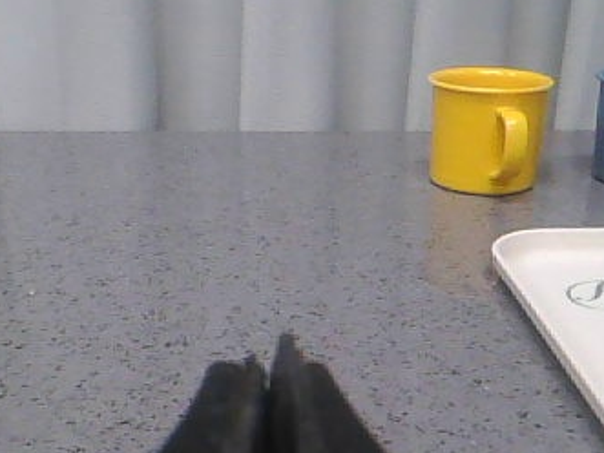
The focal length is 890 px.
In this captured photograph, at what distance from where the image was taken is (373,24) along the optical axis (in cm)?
72.2

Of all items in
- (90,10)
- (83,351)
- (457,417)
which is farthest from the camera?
(90,10)

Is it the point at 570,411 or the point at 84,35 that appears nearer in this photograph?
the point at 570,411

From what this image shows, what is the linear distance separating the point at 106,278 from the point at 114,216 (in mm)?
96

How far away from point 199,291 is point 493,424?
0.519 feet

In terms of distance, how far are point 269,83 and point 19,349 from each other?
408 millimetres

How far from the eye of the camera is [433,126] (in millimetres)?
582

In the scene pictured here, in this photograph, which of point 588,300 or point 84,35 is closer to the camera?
point 588,300

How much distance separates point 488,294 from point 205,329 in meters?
0.134

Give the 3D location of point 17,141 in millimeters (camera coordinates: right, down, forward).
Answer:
(-220, -66, 686)

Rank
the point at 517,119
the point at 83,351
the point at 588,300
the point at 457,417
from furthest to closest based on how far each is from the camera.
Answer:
the point at 517,119 → the point at 588,300 → the point at 83,351 → the point at 457,417

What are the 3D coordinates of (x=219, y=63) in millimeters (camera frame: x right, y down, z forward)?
(-66, -132, 720)

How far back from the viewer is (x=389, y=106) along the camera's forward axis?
0.742 meters

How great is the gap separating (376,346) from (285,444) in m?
0.266

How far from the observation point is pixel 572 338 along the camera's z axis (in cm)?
37.1

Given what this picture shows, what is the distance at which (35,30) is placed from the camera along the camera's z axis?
0.689m

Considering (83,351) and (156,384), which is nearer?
(156,384)

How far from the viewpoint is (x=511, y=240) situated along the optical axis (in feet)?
1.479

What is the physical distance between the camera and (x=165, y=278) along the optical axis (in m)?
0.428

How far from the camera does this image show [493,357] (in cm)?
35.9

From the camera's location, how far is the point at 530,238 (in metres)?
0.457

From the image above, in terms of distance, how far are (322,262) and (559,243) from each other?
121 millimetres

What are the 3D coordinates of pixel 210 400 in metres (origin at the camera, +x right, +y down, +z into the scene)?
(-0.011, 0.021, 0.107)
